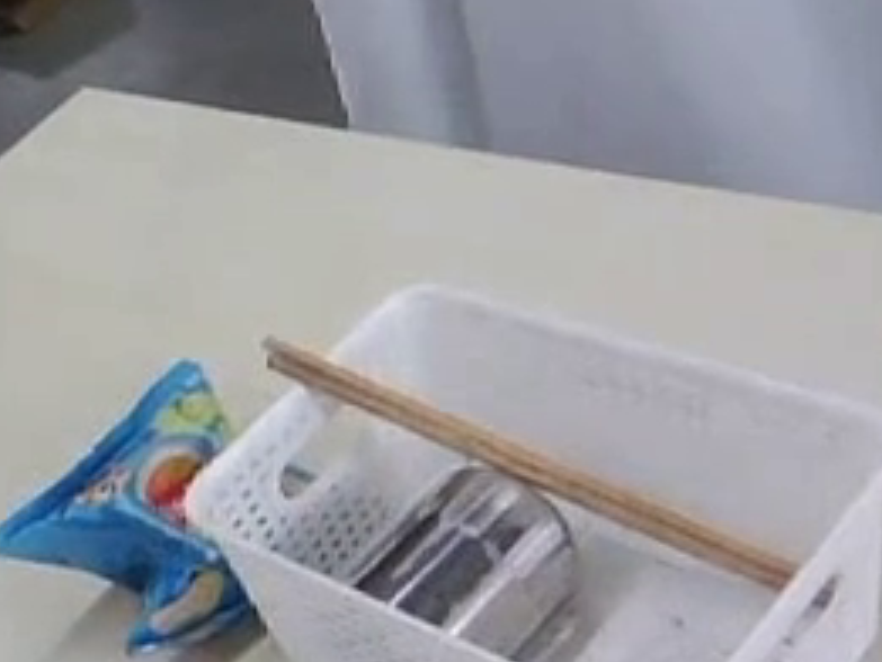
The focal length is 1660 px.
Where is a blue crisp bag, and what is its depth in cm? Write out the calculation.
Pixel: (109, 521)
Opposite edges: (91, 454), (241, 619)
Size in pixels = sqrt((241 - 91)^2 + (619 - 454)^2) = 223 px
Real size ≈ 9.3 cm
Distance = focal length * real size / size in pixels = 1660 * 9.3 / 223 = 69.2 cm
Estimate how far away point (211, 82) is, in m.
2.73
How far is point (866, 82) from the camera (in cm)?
86.0
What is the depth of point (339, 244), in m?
0.86
